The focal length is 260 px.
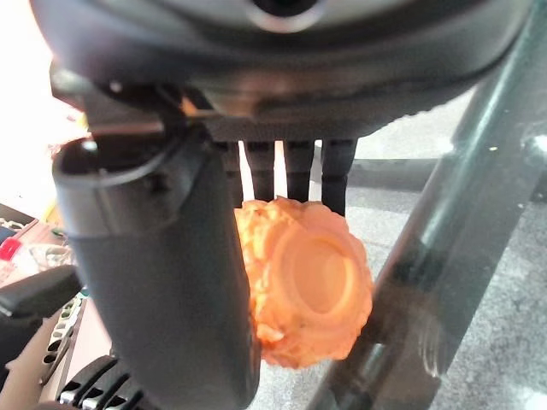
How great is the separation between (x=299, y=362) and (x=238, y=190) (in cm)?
8.6

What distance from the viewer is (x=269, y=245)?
4.39 inches

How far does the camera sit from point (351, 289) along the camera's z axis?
0.395 feet

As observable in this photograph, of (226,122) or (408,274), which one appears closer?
(226,122)

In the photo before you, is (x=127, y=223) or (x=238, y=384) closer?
(x=127, y=223)

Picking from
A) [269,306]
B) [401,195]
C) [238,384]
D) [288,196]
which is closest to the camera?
[238,384]

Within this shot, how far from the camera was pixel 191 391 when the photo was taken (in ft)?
0.209

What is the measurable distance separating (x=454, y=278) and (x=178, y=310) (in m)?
0.150

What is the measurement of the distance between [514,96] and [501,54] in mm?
70

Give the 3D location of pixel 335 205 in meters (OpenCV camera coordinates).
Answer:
(0.033, -0.004, 0.137)

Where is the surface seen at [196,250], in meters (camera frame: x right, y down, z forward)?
(-0.016, 0.008, 0.053)

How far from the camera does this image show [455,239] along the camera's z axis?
0.494 feet

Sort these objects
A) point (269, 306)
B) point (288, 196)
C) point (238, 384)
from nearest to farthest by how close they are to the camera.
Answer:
point (238, 384) < point (269, 306) < point (288, 196)

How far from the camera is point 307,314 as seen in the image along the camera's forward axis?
0.115 meters

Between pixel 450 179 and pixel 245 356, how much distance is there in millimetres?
174

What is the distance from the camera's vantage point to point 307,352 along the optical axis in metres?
0.116

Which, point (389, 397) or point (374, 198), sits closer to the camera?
point (389, 397)

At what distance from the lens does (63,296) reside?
14.1 centimetres

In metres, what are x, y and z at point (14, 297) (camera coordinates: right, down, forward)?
(-0.122, 0.040, 0.120)

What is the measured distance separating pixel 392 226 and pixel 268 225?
1.577 ft

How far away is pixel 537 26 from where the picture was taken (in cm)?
18.1

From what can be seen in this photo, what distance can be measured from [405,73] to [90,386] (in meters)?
0.238

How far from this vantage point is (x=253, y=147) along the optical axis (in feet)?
0.402
